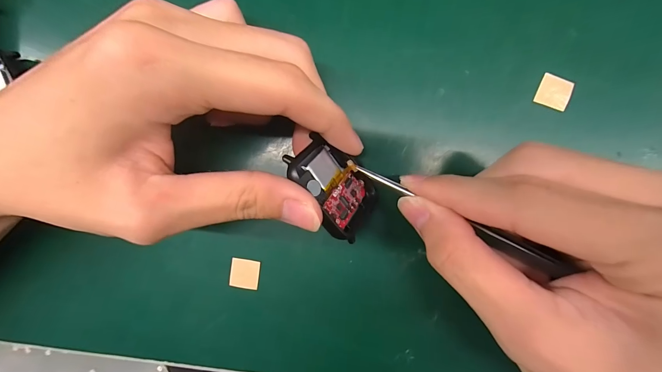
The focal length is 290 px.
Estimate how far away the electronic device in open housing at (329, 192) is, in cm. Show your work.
Endpoints: (284, 154), (353, 243)
True size ≈ 5.1 cm
Size in the image = √((353 − 284)² + (243 − 154)²) = 113 px
Depth = focal length × true size / size in the image = 290 × 5.1 / 113 = 13.1 cm
